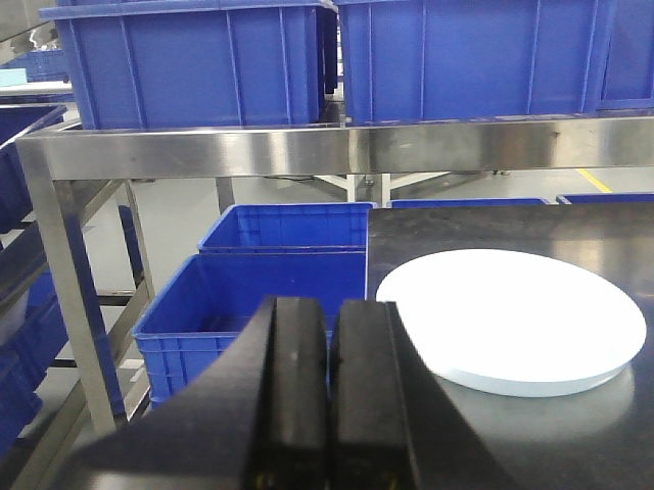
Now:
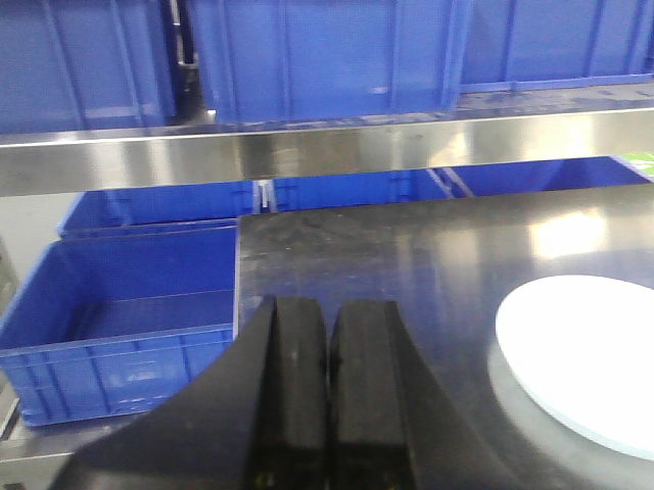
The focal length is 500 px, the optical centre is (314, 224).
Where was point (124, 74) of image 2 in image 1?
[279, 77]
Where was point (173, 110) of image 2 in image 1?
[316, 113]
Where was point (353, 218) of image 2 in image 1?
[482, 214]
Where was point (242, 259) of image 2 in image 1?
[372, 238]
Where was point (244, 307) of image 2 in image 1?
[374, 268]
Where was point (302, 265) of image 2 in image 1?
[431, 244]
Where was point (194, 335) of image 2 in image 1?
hidden
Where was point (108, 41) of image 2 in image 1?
[270, 48]
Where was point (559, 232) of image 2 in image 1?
out of view
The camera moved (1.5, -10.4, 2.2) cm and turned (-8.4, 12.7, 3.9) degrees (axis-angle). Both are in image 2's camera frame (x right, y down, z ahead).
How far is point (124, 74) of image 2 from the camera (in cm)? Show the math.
In image 1: (279, 77)
Lens distortion: small
Without the rotation = (279, 77) rotated by (8.4, -12.7, -3.9) degrees = (144, -9)
Parallax in y = -9 - 74 = -83 px
Pixels from centre = -9 - 224 = -233 px
Depth = (focal length * move down - pixels from centre * move ahead) / parallax = (500 * (-10.4) - (-233) * 2.2) / (-83) = (-5200 - (-512.6)) / (-83) = -4687.4 / (-83) = 56.5 cm
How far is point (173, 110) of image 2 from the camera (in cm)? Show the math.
In image 1: (316, 113)
Lens distortion: small
Without the rotation = (316, 113) rotated by (8.4, -12.7, -3.9) degrees = (190, 33)
Parallax in y = 33 - 110 = -77 px
Pixels from centre = 33 - 224 = -191 px
Depth = (focal length * move down - pixels from centre * move ahead) / parallax = (500 * (-10.4) - (-191) * 2.2) / (-77) = (-5200 - (-420.2)) / (-77) = -4779.8 / (-77) = 62.1 cm
